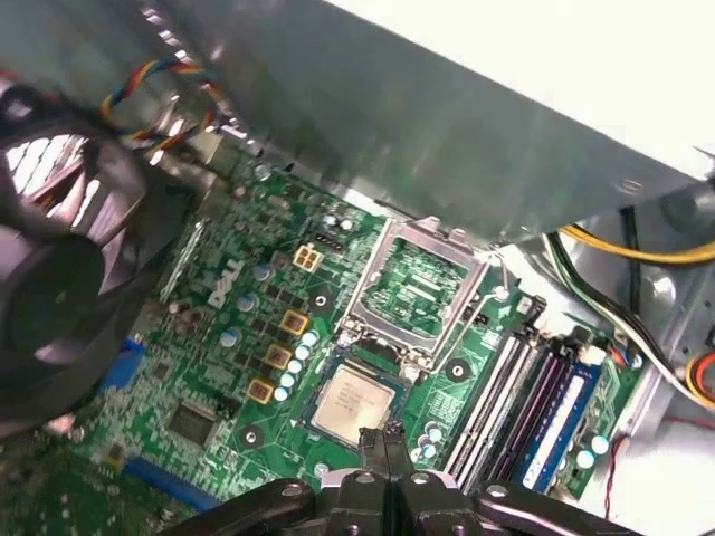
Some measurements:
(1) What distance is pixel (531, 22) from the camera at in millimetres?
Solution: Its depth is about 79 mm.
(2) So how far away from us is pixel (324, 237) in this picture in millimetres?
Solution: The depth is 217 mm.
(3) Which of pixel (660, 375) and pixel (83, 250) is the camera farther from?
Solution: Pixel (660, 375), it's more distant.
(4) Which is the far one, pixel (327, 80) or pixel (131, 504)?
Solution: Pixel (131, 504) lies farther out.
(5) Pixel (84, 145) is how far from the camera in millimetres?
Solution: Maybe 115 mm.
